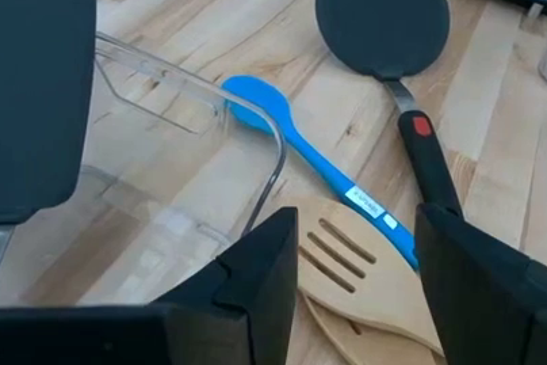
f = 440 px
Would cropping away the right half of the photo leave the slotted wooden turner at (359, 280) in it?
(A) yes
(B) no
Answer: B
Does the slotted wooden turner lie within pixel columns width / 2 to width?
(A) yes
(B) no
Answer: A
